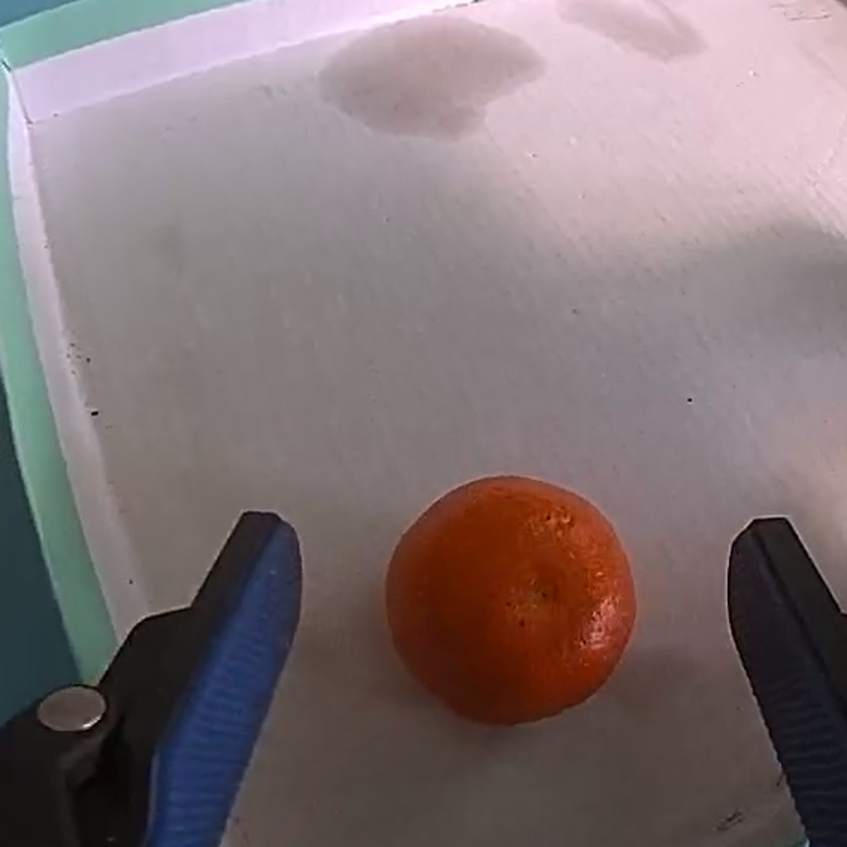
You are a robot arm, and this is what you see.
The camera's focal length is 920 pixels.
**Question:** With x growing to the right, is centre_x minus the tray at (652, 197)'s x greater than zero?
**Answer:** no

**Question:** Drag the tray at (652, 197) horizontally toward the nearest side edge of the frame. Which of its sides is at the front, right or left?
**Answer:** right

